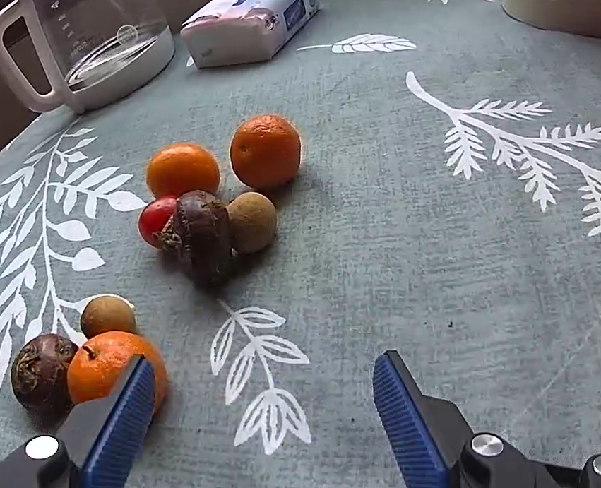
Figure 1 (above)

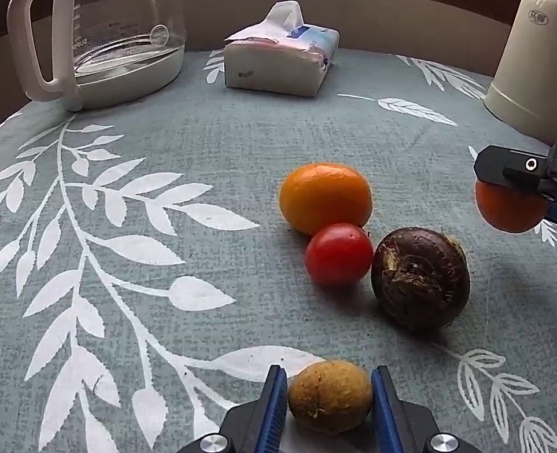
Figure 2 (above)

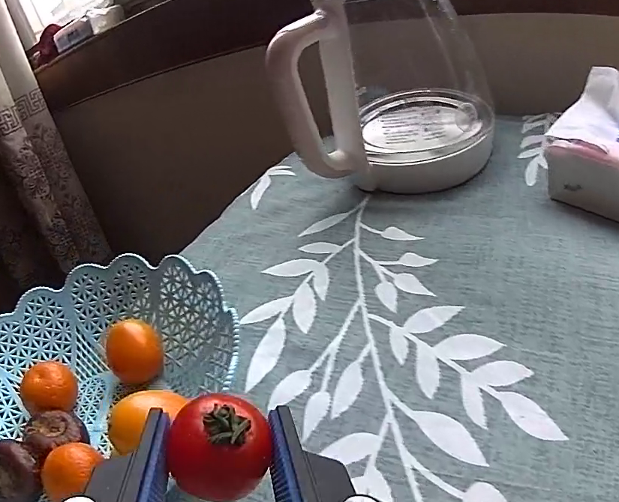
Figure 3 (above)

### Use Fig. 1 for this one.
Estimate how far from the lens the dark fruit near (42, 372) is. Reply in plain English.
The dark fruit near (42, 372) sits about 161 mm away.

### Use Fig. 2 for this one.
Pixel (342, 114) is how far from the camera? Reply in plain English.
Approximately 279 mm.

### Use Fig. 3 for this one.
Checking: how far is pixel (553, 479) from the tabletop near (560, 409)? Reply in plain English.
It comes to 37 mm.

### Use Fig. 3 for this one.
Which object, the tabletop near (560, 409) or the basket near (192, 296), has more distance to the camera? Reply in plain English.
The basket is farther.

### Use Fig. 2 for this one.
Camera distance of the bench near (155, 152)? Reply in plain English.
Approximately 232 mm.

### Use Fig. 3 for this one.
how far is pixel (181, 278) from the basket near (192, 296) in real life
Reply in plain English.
It comes to 16 mm.

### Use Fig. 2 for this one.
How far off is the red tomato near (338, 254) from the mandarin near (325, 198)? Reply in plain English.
Somewhere around 31 mm.

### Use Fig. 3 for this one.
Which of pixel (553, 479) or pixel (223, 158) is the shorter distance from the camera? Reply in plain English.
Closer: pixel (553, 479)

